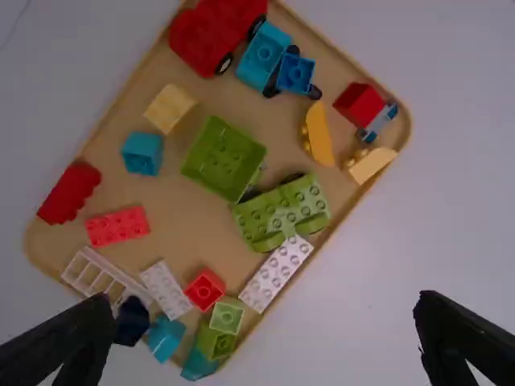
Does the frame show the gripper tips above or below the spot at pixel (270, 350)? In the frame, the gripper tips are above the spot at pixel (270, 350).
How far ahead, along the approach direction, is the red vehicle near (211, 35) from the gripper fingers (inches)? About 10.3 in, forward only.
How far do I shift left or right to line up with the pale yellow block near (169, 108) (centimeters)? Approximately 9.5 cm to the left.
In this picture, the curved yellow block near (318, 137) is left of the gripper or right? The answer is right.
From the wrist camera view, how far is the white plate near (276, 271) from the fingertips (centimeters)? Estimated at 25.1 cm.
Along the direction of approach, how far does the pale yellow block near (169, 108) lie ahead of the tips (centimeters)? 24.9 cm from the fingertips.
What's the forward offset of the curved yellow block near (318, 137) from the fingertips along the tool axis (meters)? I'd say 0.227 m.
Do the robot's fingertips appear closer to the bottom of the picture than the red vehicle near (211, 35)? Yes.
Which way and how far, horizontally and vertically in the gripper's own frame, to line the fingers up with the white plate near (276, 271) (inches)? Move the gripper 0.5 in to the right and 6.0 in down.
